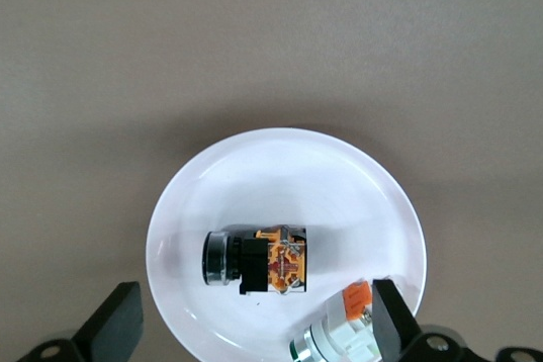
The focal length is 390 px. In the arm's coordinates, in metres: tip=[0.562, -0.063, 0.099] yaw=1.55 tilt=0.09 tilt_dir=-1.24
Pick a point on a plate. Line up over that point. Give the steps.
Plate: pixel (270, 176)
Going straight down, the gripper lands at: (278, 210)
Offset right in the image ~ -0.005 m
Offset up in the image ~ 0.025 m
Image right, in the arm's axes = (cos(yaw), sin(yaw)) = (cos(1.55), sin(1.55)) = (0.021, 1.000)
Image up, in the arm's axes = (-sin(yaw), cos(yaw)) = (-1.000, 0.021)
Move = offset right * image right + offset up * image up = -0.005 * (0.021, 1.000) + 0.025 * (-1.000, 0.021) = (-0.025, -0.004) m
New position = tip + move = (0.562, -0.063) + (-0.025, -0.004) = (0.537, -0.067) m
Length of the move = sqrt((-0.025)**2 + (-0.004)**2) = 0.025 m
Lined up to begin with (within 0.02 m)? 0.025 >= 0.02, so no
